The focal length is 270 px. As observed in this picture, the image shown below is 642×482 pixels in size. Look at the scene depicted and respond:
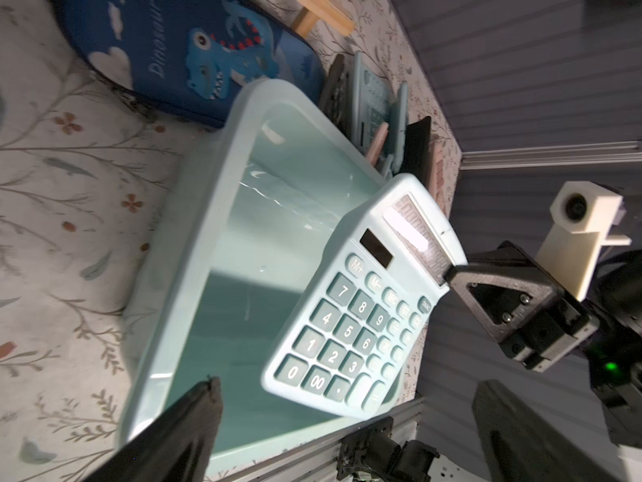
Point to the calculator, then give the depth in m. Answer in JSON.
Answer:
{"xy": [359, 309], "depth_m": 0.169}

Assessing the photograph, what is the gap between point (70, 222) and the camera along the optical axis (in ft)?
0.710

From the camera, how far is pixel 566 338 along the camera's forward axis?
0.194 metres

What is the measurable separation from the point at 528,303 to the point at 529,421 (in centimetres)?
18.1

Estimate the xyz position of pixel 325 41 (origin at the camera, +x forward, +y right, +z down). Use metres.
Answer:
(0.370, 0.007, -0.255)

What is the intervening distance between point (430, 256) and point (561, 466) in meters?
0.142

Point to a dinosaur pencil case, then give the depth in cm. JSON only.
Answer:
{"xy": [191, 54], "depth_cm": 22.5}

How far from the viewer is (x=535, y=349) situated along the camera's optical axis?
0.206 m

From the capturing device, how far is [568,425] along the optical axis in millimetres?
570

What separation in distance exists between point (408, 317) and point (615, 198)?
0.551 feet

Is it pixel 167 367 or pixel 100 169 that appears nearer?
pixel 167 367

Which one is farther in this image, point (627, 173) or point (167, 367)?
point (627, 173)

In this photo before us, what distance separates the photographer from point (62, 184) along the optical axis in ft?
0.692

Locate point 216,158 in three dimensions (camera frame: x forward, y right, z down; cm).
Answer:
(14.5, -5.3, -4.0)

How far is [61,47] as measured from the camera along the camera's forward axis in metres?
0.203

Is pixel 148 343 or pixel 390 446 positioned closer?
pixel 148 343

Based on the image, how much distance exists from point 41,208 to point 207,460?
0.211 m

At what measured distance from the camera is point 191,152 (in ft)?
0.853

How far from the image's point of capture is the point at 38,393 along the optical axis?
21.5cm
